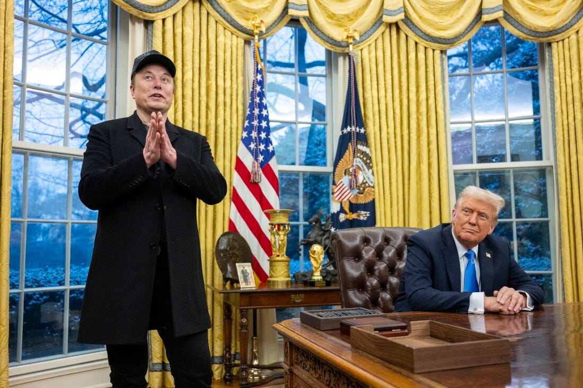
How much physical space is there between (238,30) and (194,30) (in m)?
0.35

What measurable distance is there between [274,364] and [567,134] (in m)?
3.04

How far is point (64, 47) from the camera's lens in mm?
3520

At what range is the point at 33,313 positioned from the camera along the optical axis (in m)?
3.22

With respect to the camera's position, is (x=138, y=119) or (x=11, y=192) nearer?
(x=138, y=119)

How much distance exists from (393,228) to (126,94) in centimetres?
233

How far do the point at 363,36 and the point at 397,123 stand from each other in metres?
0.79

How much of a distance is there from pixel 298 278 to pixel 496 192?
203cm

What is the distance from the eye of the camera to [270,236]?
12.6 feet

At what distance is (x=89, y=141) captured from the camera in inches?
71.5

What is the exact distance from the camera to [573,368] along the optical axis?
0.91m

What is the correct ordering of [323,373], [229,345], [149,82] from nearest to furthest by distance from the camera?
[323,373] → [149,82] → [229,345]

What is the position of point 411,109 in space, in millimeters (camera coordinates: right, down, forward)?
(1026, -724, 4285)

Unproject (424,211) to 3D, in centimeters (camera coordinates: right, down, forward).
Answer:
(111, 15, 418)

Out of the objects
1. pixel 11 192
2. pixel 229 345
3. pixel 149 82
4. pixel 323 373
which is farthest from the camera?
pixel 229 345

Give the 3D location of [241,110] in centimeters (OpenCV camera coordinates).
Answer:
(-40, -67, 402)

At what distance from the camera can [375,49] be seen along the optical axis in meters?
4.32

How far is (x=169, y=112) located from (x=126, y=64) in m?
0.51

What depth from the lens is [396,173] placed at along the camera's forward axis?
4258mm

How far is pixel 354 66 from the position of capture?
13.9 feet

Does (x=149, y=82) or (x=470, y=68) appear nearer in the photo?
(x=149, y=82)

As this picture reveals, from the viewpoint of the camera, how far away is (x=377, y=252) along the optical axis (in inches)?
92.9

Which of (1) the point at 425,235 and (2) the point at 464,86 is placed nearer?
(1) the point at 425,235
